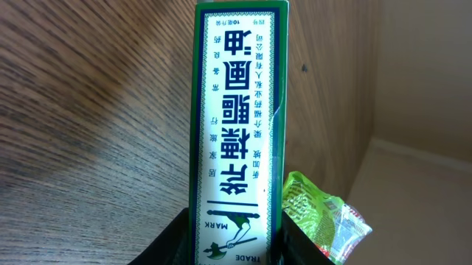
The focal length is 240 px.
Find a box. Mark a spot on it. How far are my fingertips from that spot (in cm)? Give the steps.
Where the fingertips would meet: at (233, 219), depth ≈ 9.5 cm
Box: at (241, 28), depth ≈ 7.6 cm
Ahead = object depth - fingertip depth = 7.6 - 9.5 = -1.9 cm
Right of the fingertips ≈ 0.3 cm
Down from the fingertips ≈ -6.8 cm
Distance = sqrt(ahead^2 + right^2 + down^2) = sqrt((-1.9)^2 + 0.3^2 + (-6.8)^2) = 7.1 cm
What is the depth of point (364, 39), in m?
0.38
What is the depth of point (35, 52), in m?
0.08
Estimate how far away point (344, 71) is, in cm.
34.4
